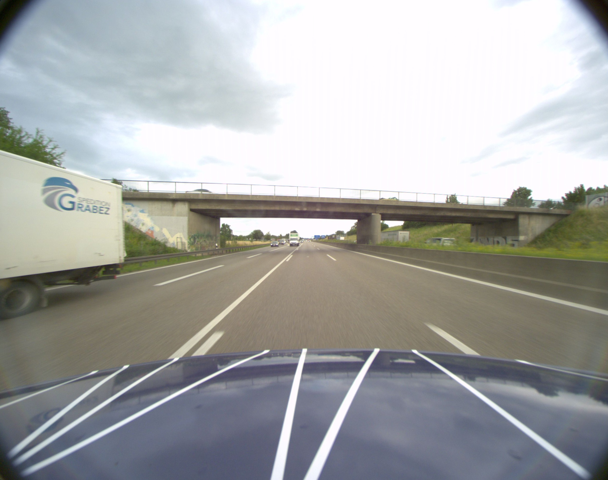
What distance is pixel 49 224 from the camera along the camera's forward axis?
503cm

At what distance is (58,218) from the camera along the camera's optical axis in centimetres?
523

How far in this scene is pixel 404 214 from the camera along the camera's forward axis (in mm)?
27661

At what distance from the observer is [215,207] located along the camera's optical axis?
75.8 feet

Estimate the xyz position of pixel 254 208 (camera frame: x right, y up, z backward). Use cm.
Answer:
(-565, 382, -2382)

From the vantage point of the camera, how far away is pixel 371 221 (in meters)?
26.6

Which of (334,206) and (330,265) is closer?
(330,265)

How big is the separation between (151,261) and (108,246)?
7.91 meters

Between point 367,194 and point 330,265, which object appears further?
point 367,194

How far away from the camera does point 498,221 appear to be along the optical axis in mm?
33312

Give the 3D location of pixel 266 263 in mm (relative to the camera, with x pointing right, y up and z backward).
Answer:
(-2818, -1513, -15440)

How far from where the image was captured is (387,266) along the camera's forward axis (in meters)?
12.5

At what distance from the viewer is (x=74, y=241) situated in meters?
5.58

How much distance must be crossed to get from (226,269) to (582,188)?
7243 cm

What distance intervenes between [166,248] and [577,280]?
75.8ft

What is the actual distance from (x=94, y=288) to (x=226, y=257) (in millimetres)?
14400

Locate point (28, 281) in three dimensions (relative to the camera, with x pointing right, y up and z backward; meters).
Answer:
(-5.99, -0.85, -4.62)

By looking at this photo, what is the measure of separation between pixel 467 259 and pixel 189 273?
1284cm

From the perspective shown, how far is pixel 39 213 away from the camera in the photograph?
483 centimetres

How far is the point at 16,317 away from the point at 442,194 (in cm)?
3321

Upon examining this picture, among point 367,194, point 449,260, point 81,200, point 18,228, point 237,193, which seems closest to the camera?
point 18,228

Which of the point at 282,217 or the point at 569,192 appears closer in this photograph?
the point at 282,217

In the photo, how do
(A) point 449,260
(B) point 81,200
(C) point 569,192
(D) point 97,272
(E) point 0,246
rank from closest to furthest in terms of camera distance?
(E) point 0,246, (B) point 81,200, (D) point 97,272, (A) point 449,260, (C) point 569,192
